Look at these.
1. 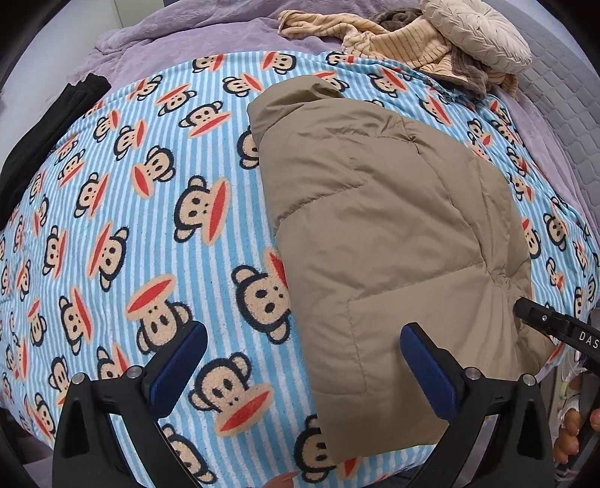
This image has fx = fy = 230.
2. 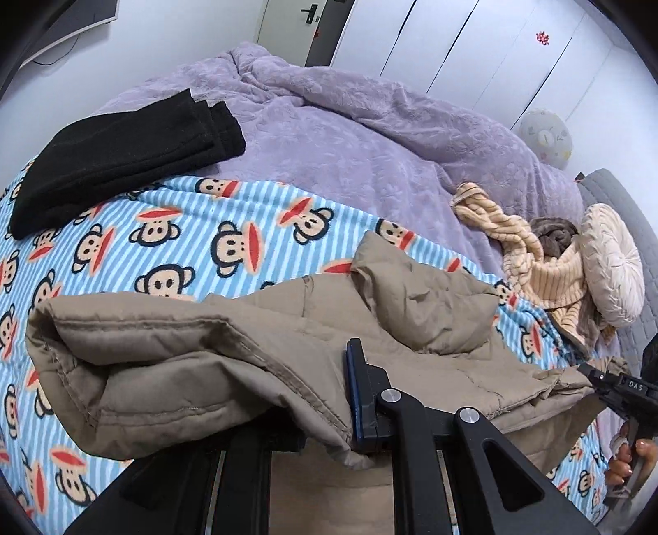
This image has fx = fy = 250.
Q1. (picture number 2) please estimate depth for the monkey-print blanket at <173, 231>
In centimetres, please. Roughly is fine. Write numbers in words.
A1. twenty-nine centimetres

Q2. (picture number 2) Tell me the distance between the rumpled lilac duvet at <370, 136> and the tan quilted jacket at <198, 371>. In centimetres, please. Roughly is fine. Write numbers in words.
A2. sixty-nine centimetres

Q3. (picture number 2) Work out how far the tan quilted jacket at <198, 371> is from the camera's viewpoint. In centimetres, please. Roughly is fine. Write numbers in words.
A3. six centimetres

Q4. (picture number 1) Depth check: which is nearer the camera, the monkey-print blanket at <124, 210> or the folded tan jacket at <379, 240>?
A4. the folded tan jacket

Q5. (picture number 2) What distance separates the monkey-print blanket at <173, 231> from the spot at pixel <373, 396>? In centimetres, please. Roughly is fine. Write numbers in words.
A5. thirty-three centimetres

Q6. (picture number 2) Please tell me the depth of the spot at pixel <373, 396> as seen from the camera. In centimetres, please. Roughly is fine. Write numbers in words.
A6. eight centimetres

